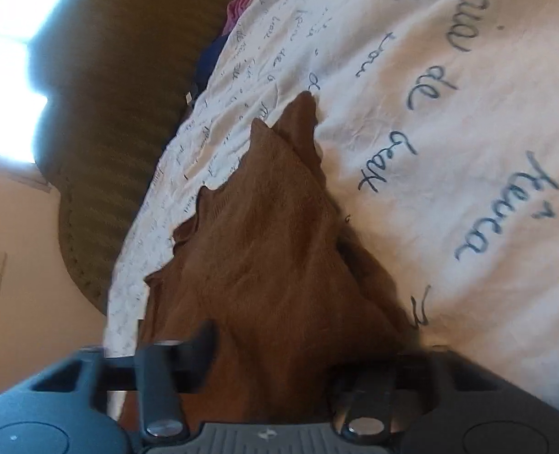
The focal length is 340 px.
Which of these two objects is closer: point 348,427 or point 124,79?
point 348,427

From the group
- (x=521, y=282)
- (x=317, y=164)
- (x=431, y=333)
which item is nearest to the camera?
(x=521, y=282)

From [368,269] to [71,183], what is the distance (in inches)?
49.35

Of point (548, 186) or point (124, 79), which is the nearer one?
point (548, 186)

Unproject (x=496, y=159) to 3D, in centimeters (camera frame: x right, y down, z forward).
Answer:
(6.8, -2.2, 9.1)

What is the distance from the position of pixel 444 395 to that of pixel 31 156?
1438 millimetres

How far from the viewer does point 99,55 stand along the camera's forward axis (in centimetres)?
112.0

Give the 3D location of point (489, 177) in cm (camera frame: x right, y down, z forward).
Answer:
(6.6, -1.7, 9.2)

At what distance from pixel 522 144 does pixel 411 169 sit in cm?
4.9

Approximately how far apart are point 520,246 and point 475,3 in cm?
9.6

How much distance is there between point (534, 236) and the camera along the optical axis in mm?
74

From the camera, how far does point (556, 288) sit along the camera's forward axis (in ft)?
0.21

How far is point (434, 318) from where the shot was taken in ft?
0.33

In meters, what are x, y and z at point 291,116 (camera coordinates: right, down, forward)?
(0.008, -0.071, 0.213)

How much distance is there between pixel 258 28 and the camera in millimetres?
444

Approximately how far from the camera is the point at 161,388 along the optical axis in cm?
6.9

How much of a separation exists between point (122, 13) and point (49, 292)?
119.1 cm

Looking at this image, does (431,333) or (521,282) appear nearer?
(521,282)

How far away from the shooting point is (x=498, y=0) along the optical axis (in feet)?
0.29

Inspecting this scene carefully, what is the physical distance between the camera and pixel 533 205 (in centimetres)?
7.6

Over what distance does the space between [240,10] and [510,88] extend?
3.173ft

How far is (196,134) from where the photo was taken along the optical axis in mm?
482

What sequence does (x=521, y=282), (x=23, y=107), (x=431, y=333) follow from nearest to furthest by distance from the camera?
(x=521, y=282) < (x=431, y=333) < (x=23, y=107)
